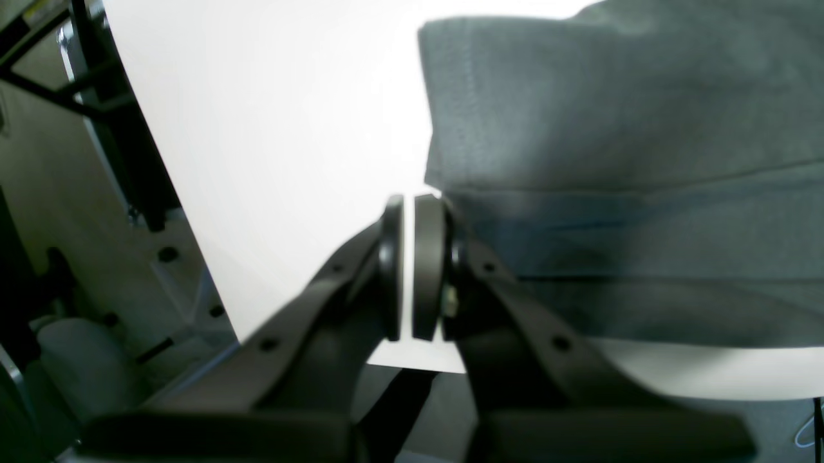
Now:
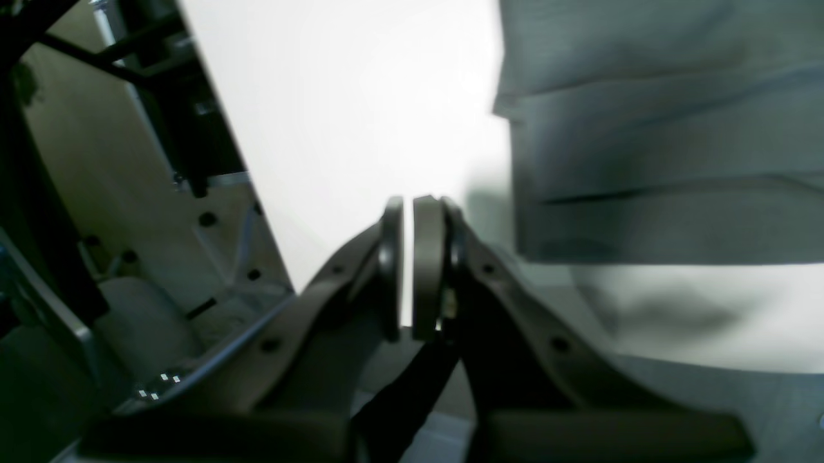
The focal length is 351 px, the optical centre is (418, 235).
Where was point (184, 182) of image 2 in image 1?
[140, 217]
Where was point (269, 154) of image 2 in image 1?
[201, 186]
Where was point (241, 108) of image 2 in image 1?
[173, 141]
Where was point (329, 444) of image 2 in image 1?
on the gripper
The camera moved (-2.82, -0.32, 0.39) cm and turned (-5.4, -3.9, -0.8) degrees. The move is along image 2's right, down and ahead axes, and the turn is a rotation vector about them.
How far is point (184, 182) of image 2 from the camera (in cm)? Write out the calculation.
Match in image 1: (140, 217)
Lens distortion: small
With the camera's turn undone = (140, 217) rotated by (5.4, 3.9, 0.8) degrees = (175, 182)
Parallax in x = 175 − 184 = -9 px, too small to triangulate
Depth ≈ 92.7 cm
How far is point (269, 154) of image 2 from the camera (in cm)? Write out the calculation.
Match in image 1: (201, 186)
Lens distortion: small
With the camera's turn undone = (201, 186) rotated by (5.4, 3.9, 0.8) degrees = (230, 151)
Parallax in x = 230 − 269 = -39 px
Pixels from centre = 230 − 418 = -188 px
Depth = (focal length × move right − pixels from centre × move ahead) / parallax = (351 × (-2.82) − (-188) × 0.39) / (-39) = (-989.82 − (-73.32)) / (-39) = -916.5 / (-39) = 23.5 cm
